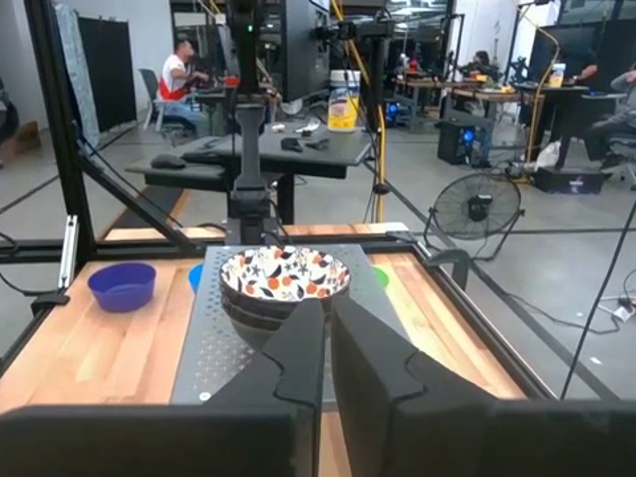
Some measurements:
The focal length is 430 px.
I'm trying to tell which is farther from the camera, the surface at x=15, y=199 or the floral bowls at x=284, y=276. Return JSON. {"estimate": "surface at x=15, y=199"}
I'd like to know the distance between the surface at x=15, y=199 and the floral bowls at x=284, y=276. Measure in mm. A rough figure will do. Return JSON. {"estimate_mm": 4029}
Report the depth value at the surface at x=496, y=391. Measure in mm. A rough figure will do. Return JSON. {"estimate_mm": 611}
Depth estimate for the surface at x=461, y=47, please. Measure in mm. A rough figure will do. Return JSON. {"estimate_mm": 5674}
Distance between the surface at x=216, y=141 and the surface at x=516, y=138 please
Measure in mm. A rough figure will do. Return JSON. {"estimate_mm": 4448}
